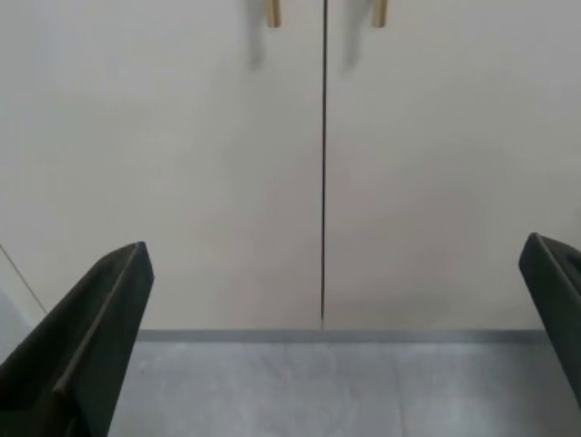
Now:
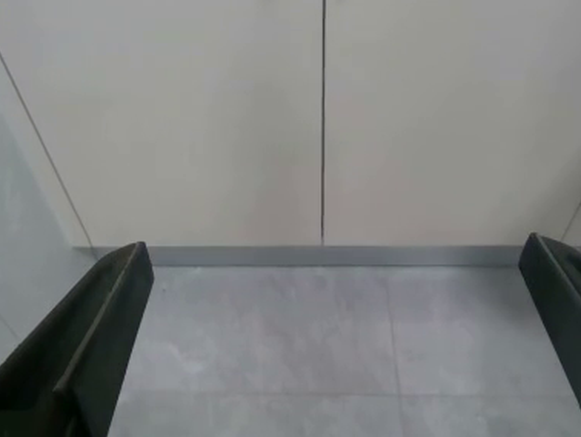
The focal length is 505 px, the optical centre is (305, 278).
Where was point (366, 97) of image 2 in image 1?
[377, 182]
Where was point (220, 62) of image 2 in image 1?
[196, 144]
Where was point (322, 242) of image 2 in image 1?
[321, 325]
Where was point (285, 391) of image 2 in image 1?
out of view
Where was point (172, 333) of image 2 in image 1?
[151, 426]
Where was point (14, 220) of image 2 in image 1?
out of view
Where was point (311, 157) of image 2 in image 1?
[309, 243]
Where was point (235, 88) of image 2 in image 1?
[217, 172]
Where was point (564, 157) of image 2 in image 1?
out of view
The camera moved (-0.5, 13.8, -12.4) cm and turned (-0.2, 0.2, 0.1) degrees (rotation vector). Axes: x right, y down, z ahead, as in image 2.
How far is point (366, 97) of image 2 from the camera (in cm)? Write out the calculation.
In image 1: (377, 182)
Lens distortion: small
Without the rotation = (377, 182) rotated by (0.2, -0.2, -0.1) degrees = (375, 180)
Shift in y = 180 - 97 = 83 px
Pixels from centre = 180 - 278 = -98 px
Depth = (focal length * move down - pixels from centre * move ahead) / shift = (505 * 13.8 - (-98) * (-12.4)) / 83 = (6969 - 1215.2) / 83 = 5753.8 / 83 = 69.3 cm
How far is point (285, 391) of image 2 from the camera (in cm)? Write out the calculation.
In image 1: out of view, so can't triangulate
Depth ≈ 86.4 cm
